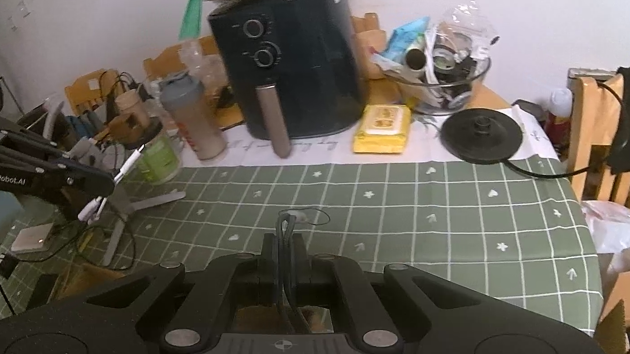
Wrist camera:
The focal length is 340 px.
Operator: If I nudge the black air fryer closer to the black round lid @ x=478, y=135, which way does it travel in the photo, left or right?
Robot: right
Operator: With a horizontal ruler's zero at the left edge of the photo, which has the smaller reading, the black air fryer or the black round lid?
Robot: the black air fryer
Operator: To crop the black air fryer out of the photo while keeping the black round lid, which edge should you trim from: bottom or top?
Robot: top
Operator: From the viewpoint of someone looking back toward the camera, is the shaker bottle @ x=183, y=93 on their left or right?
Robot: right
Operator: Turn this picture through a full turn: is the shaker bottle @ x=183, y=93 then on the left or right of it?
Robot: left
